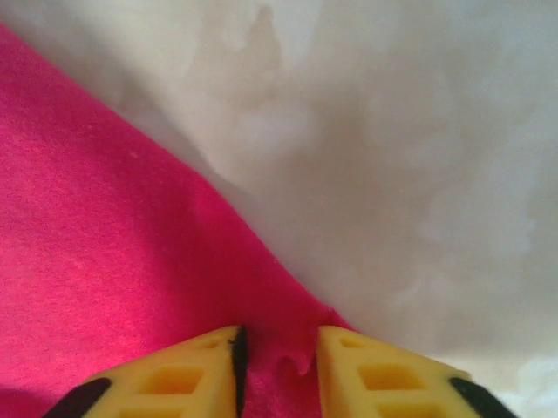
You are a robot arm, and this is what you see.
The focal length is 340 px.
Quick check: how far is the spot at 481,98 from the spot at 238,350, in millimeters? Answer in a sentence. It's about 82 millimeters.
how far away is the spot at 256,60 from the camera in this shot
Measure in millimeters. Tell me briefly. Maybe 78 millimeters.
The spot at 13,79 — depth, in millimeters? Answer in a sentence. I'd say 77 millimeters.
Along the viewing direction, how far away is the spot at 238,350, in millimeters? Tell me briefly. About 83 millimeters.
